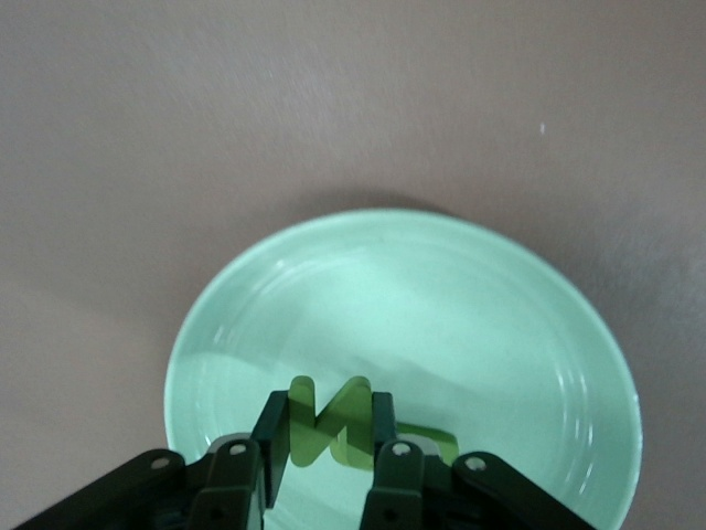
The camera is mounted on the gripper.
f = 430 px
[request] What's the camera depth reading for point <60, 350>, in millimetres? Reply in plain English.
[reply] The camera is 225 mm from point <60, 350>.
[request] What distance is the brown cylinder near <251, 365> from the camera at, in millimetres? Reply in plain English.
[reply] This photo doesn't show any brown cylinder.
[request] Which one's nearer, the green letter near <331, 426> or point <4, 353>? Reply in plain English.
[reply] The green letter near <331, 426>, I think.
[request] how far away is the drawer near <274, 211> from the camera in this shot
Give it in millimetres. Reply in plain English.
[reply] I can't see the drawer here.
[request] What depth does the camera see point <661, 119> at, in millimetres? Reply in plain English.
[reply] Estimated at 164 mm.
[request] Find the green plate and give the pixel.
[reply] <530, 310>
